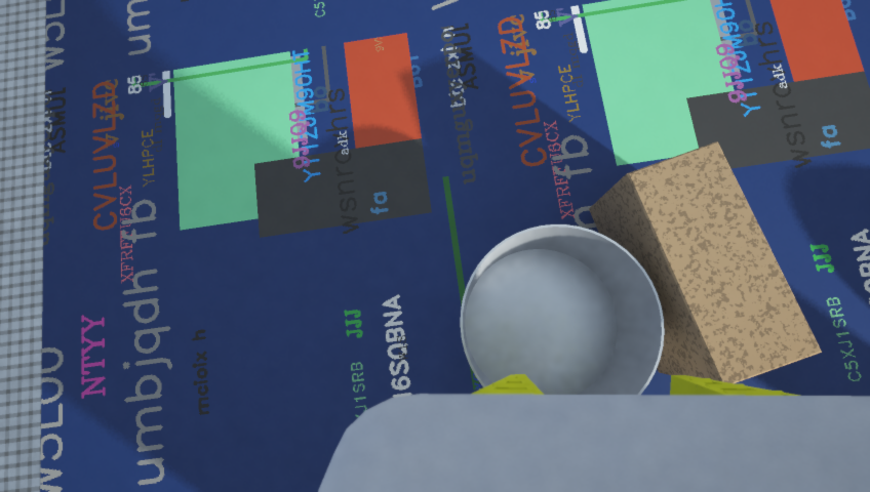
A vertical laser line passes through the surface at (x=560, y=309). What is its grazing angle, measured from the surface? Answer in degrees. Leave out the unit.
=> 90
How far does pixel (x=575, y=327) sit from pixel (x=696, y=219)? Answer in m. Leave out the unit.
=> 0.099
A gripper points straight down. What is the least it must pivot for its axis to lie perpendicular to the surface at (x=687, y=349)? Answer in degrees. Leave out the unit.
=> 90
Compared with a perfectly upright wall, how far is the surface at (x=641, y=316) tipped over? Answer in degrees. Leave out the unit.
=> 1
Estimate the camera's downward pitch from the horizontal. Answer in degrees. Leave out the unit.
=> 80
